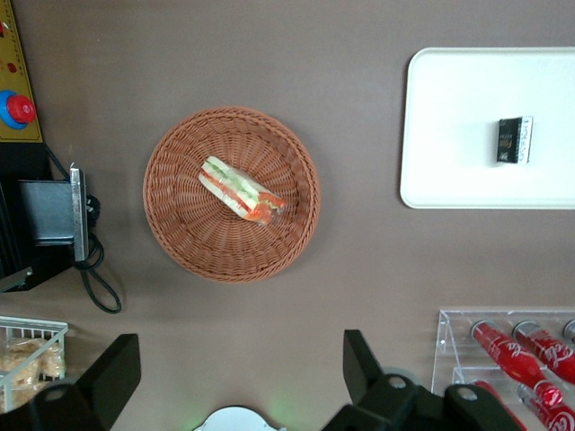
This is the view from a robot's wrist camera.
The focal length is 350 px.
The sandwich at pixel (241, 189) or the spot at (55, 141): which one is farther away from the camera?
The spot at (55, 141) is further.
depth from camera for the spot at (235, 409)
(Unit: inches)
About 27.7 inches from the camera.
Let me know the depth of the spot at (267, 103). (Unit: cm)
About 59.5 centimetres.
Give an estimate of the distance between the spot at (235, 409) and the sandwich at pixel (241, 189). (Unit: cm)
That's roughly 47.1 centimetres.
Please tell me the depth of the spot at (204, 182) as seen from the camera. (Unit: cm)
Approximately 57.7 centimetres.
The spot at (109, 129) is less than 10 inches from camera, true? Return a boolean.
False
